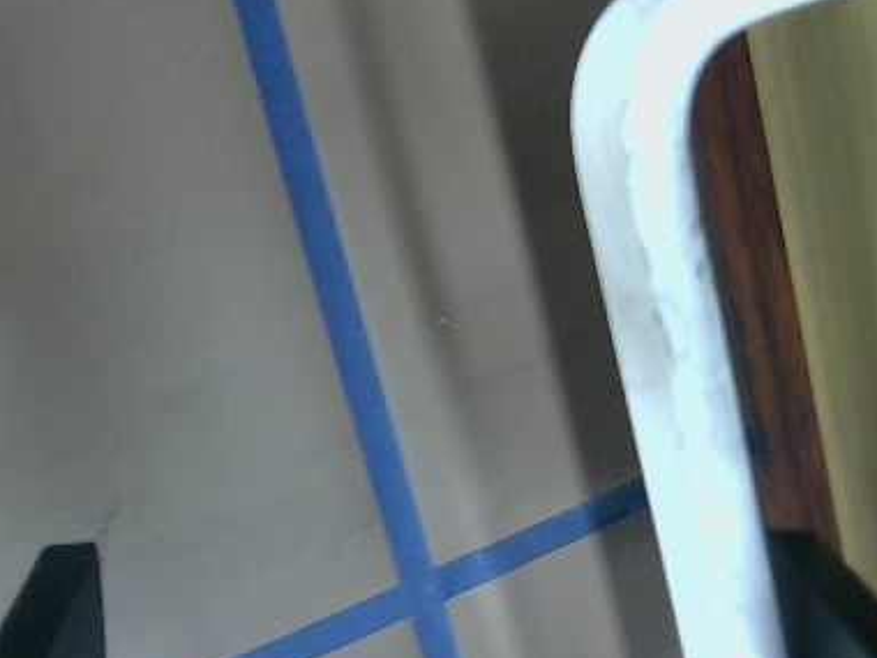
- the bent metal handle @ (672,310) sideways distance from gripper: 0.028 m right
